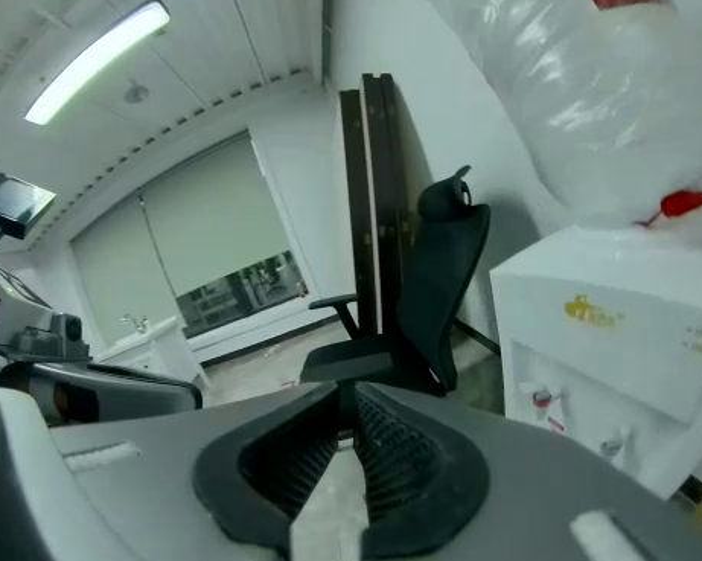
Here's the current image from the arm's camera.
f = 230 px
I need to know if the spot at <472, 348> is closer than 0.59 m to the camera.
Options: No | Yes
No
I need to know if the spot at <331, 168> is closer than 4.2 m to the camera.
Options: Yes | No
Yes
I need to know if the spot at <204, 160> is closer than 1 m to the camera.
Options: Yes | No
No
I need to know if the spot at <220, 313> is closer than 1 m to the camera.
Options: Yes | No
No
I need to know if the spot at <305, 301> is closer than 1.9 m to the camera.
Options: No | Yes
No
